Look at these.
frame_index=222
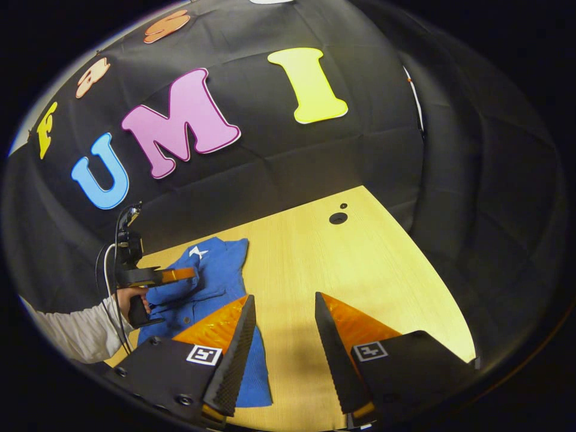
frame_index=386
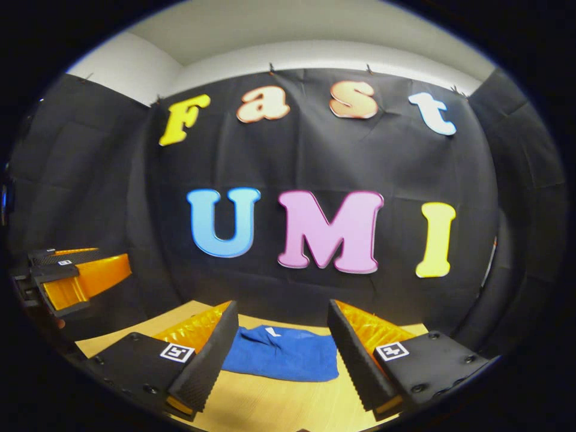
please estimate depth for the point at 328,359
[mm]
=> 463 mm
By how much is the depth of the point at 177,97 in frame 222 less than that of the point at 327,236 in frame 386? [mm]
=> 288 mm
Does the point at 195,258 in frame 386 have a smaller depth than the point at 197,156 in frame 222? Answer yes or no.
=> no
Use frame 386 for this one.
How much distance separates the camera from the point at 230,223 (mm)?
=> 783 mm
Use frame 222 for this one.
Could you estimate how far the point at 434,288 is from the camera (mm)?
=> 271 mm
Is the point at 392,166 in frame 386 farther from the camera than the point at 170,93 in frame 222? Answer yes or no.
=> yes
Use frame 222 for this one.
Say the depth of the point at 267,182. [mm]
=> 627 mm
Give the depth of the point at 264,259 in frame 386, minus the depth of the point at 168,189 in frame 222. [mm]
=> 153 mm
